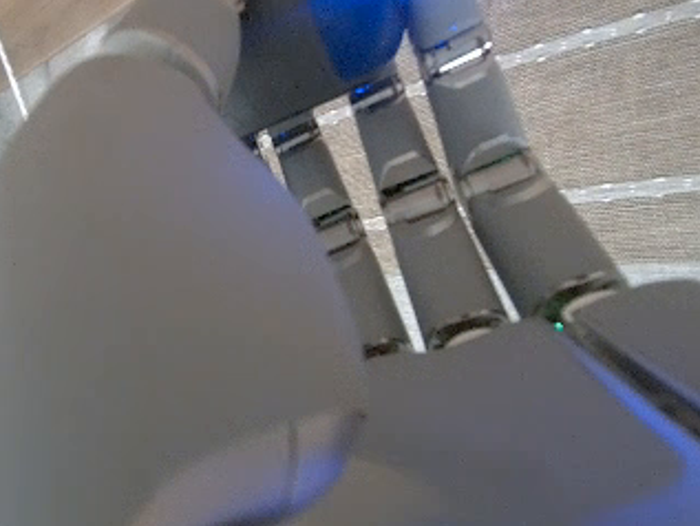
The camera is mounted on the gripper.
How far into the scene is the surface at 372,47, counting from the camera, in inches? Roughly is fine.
Roughly 5 in.

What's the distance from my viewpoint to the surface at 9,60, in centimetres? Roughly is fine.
Close to 63 cm.

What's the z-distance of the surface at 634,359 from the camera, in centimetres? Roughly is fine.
Depth: 8 cm.

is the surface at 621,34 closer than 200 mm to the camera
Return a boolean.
false

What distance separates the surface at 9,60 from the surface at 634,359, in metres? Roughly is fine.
roughly 0.84 m

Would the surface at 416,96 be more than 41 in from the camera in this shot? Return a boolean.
false

